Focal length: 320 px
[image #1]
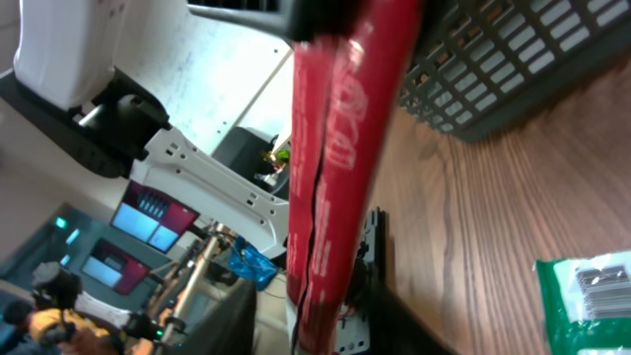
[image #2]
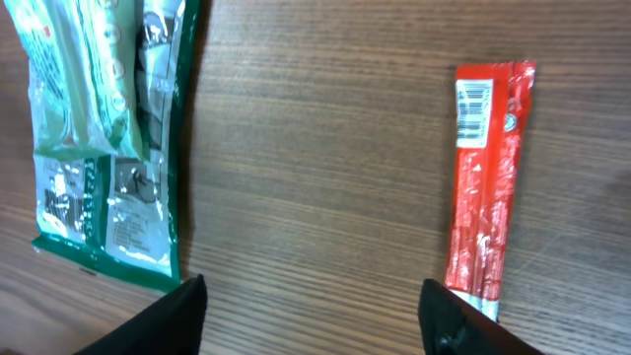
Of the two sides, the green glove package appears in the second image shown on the left.
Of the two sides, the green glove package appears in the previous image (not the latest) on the right.
